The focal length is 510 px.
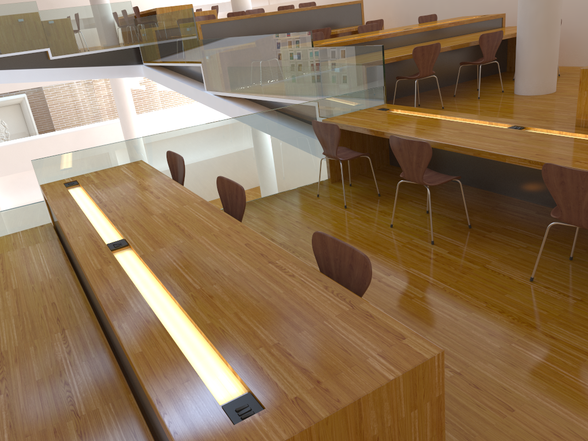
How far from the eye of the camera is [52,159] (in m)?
3.79

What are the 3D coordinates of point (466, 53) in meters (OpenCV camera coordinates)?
(2.30, -2.24, 6.80)

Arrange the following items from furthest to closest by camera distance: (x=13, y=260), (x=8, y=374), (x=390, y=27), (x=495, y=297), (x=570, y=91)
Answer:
1. (x=390, y=27)
2. (x=570, y=91)
3. (x=13, y=260)
4. (x=495, y=297)
5. (x=8, y=374)

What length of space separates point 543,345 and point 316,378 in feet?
4.69

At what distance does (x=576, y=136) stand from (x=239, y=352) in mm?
2784

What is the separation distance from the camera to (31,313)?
2594 mm

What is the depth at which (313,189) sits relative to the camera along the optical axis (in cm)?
472

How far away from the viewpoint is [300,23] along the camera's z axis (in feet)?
28.2

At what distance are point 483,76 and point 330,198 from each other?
397 centimetres

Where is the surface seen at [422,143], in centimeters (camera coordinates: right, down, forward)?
(81, -48, 320)

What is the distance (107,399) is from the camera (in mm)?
1911

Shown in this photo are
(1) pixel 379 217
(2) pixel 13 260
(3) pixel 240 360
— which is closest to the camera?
(3) pixel 240 360

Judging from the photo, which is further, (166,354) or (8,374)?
(8,374)

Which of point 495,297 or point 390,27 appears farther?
point 390,27

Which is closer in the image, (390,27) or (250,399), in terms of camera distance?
(250,399)

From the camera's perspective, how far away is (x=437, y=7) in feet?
28.4

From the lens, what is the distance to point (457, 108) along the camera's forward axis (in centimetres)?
546

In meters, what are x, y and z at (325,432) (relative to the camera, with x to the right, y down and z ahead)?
(0.08, 0.54, 1.29)

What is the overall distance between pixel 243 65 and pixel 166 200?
435 cm

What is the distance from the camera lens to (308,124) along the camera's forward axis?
467cm

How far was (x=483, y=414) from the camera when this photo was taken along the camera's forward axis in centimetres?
200

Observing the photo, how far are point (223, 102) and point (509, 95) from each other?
3.99 metres

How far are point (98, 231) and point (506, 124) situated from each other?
2865 mm
